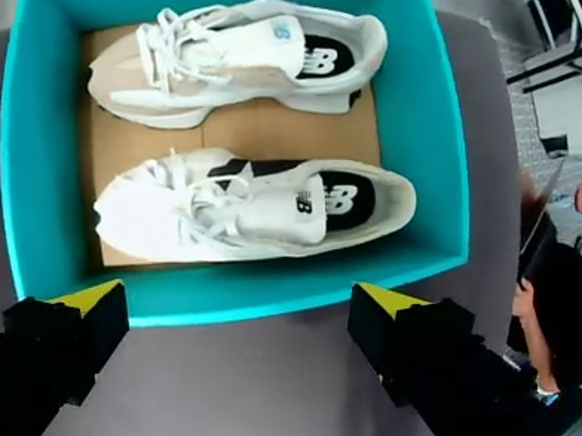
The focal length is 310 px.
[INFO] the beige shoe seen at <233, 61> z-depth: 23 centimetres.
[INFO] camera depth of the teal shoebox seen at <27, 166>: 18 centimetres.
[INFO] nearer item, the spot at pixel <357, 417> vs the spot at pixel <138, 183>: The spot at pixel <138, 183>.
